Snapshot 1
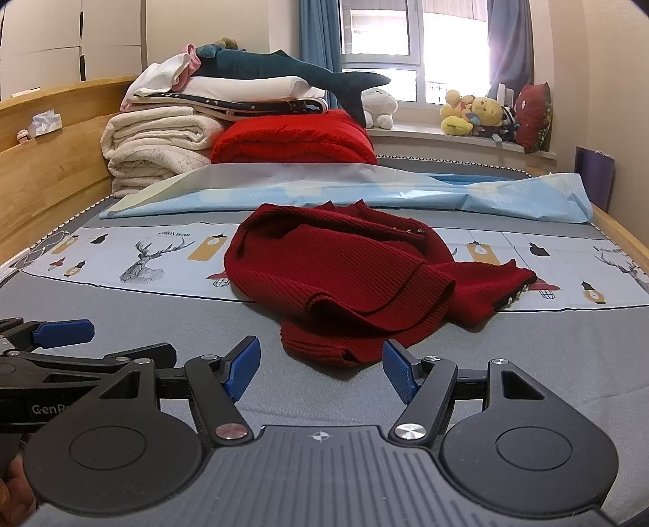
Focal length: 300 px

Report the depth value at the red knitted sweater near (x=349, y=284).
19 inches
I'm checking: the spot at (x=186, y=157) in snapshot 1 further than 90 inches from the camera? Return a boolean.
false
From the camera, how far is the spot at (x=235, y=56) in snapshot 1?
39 inches
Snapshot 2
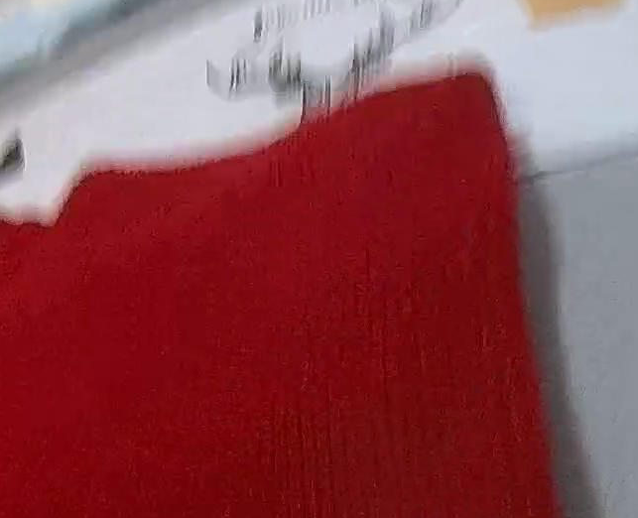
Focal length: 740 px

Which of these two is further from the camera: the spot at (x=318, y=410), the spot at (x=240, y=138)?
the spot at (x=240, y=138)
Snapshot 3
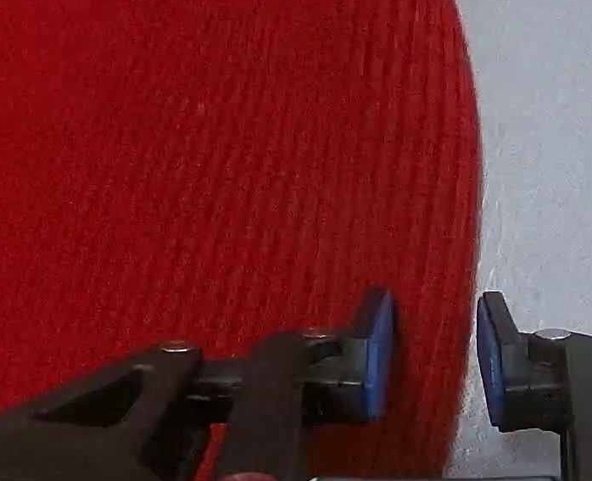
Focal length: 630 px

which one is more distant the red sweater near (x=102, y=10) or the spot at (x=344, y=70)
the red sweater near (x=102, y=10)
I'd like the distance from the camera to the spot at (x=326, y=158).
7 inches
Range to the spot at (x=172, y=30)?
8 inches
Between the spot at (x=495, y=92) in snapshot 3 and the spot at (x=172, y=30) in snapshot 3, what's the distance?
4 inches
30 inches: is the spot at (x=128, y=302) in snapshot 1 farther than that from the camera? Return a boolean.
false
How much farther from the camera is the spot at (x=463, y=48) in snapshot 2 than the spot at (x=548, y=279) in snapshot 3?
10 inches
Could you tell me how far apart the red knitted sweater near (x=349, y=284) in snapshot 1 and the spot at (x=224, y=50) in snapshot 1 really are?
47 inches
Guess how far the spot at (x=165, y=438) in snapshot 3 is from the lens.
3 inches
